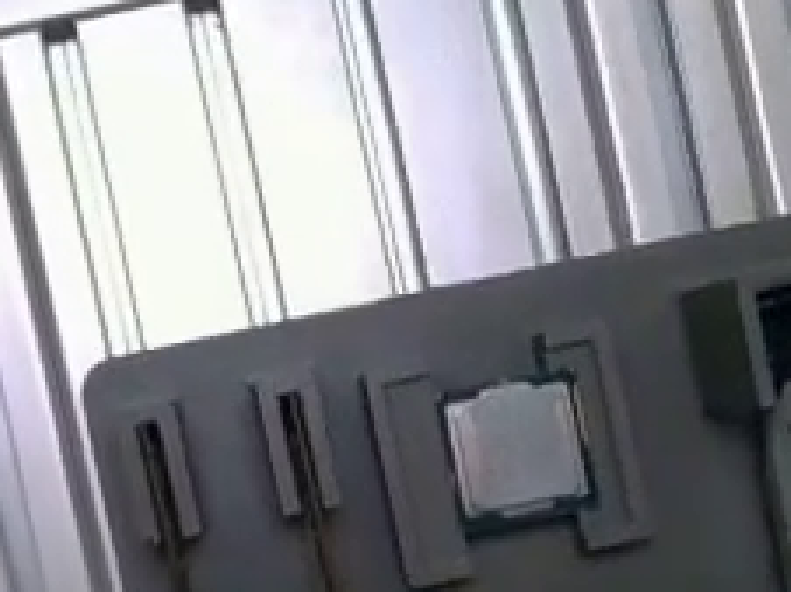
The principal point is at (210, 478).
Write the position of the small square chip relative to the camera as x, y, z, in metres, using the axes x right, y down, z forward.

(0.077, -0.008, 0.354)

